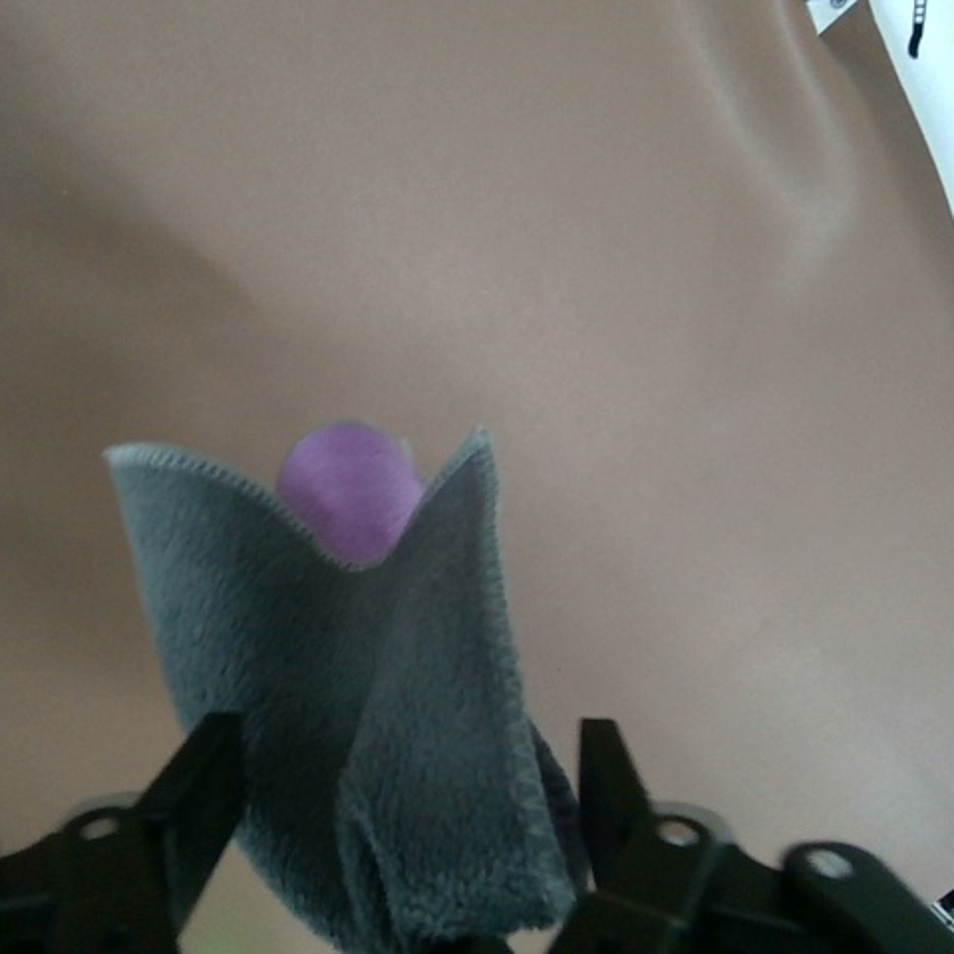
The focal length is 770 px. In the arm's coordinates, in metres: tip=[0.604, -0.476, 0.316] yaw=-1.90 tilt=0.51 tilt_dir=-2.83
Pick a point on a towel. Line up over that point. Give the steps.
Towel: pixel (410, 823)
Going straight down, the gripper lands at: (393, 728)
Error right in the image: about -0.002 m
Error up in the image: about -0.008 m
Image right, in the arm's axes = (cos(yaw), sin(yaw)) = (cos(-1.90), sin(-1.90)) = (-0.323, -0.946)
Image up, in the arm's axes = (-sin(yaw), cos(yaw)) = (0.946, -0.323)
Move = error right * image right + error up * image up = -0.002 * (-0.323, -0.946) + (-0.008) * (0.946, -0.323) = (-0.007, 0.004) m
New position = tip + move = (0.604, -0.476) + (-0.007, 0.004) = (0.597, -0.472) m
Length of the move = sqrt((-0.007)^2 + 0.004^2) = 0.008 m
Lined up to begin with (within 0.02 m)? 0.008 < 0.02, so yes
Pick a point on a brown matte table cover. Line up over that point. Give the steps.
Brown matte table cover: pixel (640, 239)
Going straight down, the gripper lands at: (393, 728)
Error right in the image: about 0.239 m
Error up in the image: about 0.040 m
Image right, in the arm's axes = (cos(yaw), sin(yaw)) = (cos(-1.90), sin(-1.90)) = (-0.323, -0.946)
Image up, in the arm's axes = (-sin(yaw), cos(yaw)) = (0.946, -0.323)
Move = error right * image right + error up * image up = 0.239 * (-0.323, -0.946) + 0.040 * (0.946, -0.323) = (-0.039, -0.239) m
New position = tip + move = (0.604, -0.476) + (-0.039, -0.239) = (0.565, -0.715) m
Length of the move = sqrt((-0.039)^2 + (-0.239)^2) = 0.242 m
Lined up to begin with (within 0.02 m)? 0.242 >= 0.02, so no
